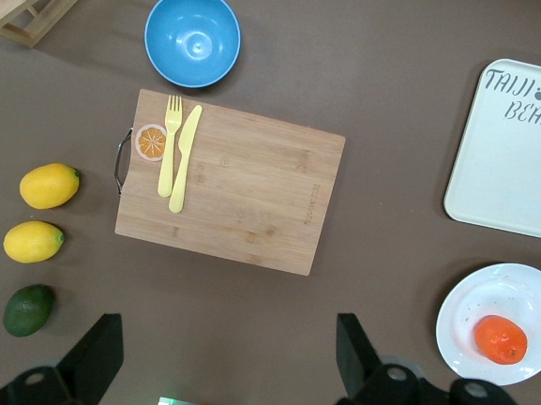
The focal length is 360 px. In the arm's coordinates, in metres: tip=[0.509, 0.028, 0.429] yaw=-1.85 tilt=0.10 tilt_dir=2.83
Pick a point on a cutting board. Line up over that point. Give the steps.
Cutting board: pixel (262, 172)
Spot straight below the gripper: (247, 172)
Error right in the image ≈ 0.022 m
Error up in the image ≈ -0.001 m
Image right, in the arm's axes = (cos(yaw), sin(yaw)) = (cos(-1.85), sin(-1.85)) = (-0.276, -0.961)
Image up, in the arm's axes = (-sin(yaw), cos(yaw)) = (0.961, -0.276)
Move = error right × image right + error up × image up = 0.022 × (-0.276, -0.961) + (-0.001) × (0.961, -0.276) = (-0.007, -0.021) m
Goal = tip + move = (0.509, 0.028) + (-0.007, -0.021) = (0.502, 0.007) m
Distance to move = √((-0.007)² + (-0.021)²) = 0.022 m
Lined up before moving (within 0.02 m)? 0.022 ≥ 0.02, so no
